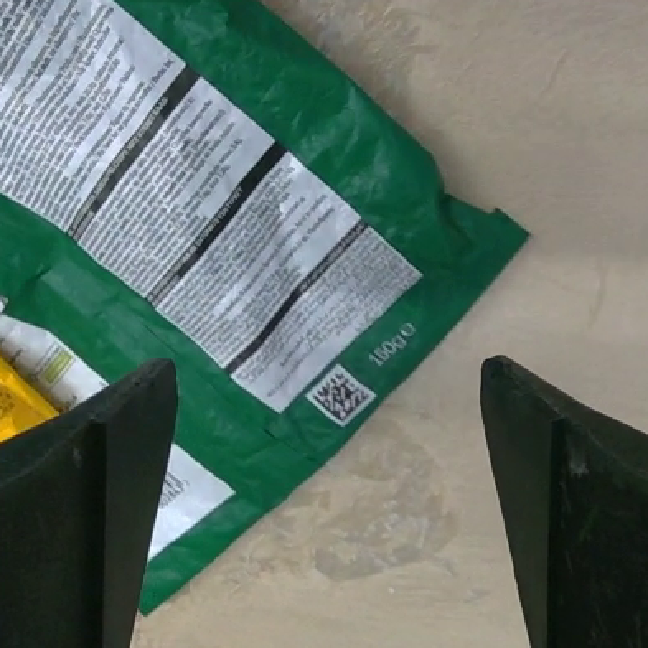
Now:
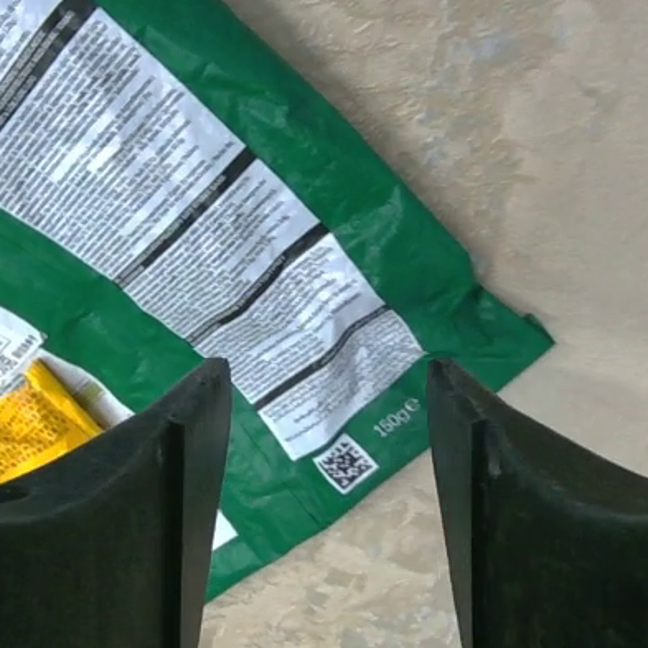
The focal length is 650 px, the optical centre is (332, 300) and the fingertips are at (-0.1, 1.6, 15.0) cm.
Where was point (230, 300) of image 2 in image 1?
[187, 241]
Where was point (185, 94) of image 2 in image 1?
[115, 10]
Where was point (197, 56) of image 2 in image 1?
out of view
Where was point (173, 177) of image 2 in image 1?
[115, 103]
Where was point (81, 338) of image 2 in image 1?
[44, 299]
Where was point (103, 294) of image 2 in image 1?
[58, 247]
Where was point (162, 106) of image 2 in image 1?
[93, 25]
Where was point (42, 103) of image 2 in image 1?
out of view
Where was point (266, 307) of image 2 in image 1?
[227, 246]
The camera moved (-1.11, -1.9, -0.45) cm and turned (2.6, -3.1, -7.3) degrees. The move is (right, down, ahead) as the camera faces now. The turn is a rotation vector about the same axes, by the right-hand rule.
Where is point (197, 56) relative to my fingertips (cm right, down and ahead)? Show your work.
In image 1: out of view, so can't triangulate
Depth by eye ~ 15.1 cm
Right of the camera = (x - centre x) * depth / focal length = (197 - 332) * 15.1 / 650 = -3.1 cm
Down from the camera = (y - centre y) * depth / focal length = (56 - 300) * 15.1 / 650 = -5.7 cm
From the fingertips = (right, down, depth) - fingertips = (-3.1, -5.7, 15.1) - (-0.1, 1.6, 15.0) = (-3.0, -7.3, 0.1) cm
Between the fingers? no
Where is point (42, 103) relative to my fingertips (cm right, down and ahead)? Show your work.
In image 1: out of view, so can't triangulate
Depth by eye ~ 15.6 cm
Right of the camera = (x - centre x) * depth / focal length = (42 - 332) * 15.6 / 650 = -7.0 cm
Down from the camera = (y - centre y) * depth / focal length = (103 - 300) * 15.6 / 650 = -4.7 cm
From the fingertips = (right, down, depth) - fingertips = (-7.0, -4.7, 15.6) - (-0.1, 1.6, 15.0) = (-6.9, -6.3, 0.6) cm
Between the fingers? no
